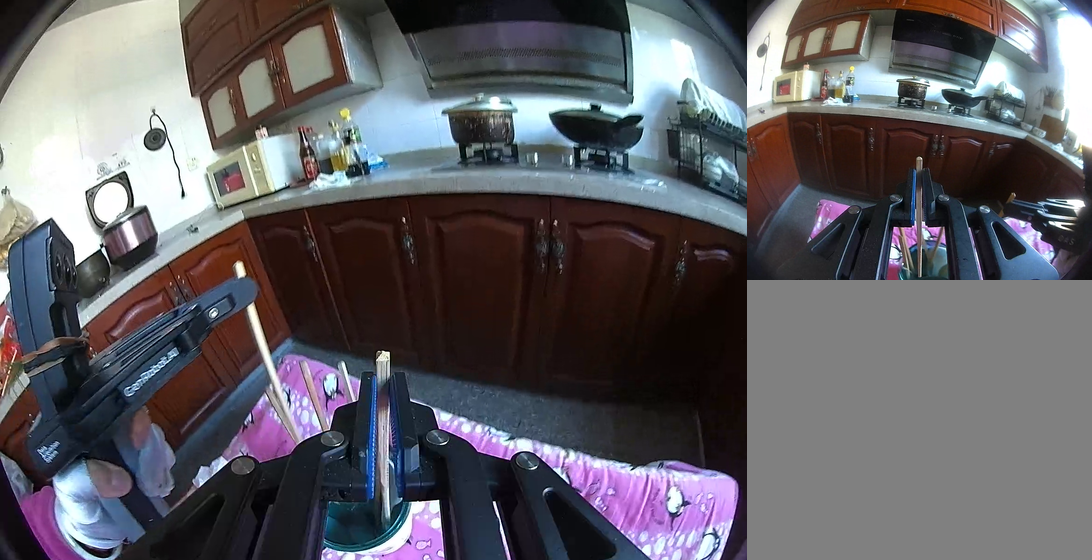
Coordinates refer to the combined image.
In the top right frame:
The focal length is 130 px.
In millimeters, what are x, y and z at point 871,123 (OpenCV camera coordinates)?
(-275, -101, 750)

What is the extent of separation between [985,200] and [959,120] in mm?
898

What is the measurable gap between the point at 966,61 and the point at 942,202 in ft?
4.28

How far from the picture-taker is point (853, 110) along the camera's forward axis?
2.286 ft

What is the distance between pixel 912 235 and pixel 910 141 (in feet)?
1.88

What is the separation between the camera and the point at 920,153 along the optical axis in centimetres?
84.9

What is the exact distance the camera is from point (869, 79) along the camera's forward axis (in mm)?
1138

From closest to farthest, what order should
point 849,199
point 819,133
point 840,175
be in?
1. point 819,133
2. point 840,175
3. point 849,199

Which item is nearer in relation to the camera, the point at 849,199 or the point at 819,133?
the point at 819,133

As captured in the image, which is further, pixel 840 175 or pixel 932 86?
pixel 932 86

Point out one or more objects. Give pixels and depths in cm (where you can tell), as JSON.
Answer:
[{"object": "chopstick", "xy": [918, 217], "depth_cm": 10.7}, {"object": "teal cup", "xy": [936, 258]}]

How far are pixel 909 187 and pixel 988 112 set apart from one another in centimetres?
152.0

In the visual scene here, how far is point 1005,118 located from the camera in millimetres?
1150

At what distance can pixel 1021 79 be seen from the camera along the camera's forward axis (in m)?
1.20

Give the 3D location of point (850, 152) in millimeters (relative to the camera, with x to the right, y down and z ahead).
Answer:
(-447, 78, 804)

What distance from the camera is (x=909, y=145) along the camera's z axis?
82.2cm

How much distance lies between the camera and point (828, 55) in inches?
29.90

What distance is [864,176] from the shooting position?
879 millimetres
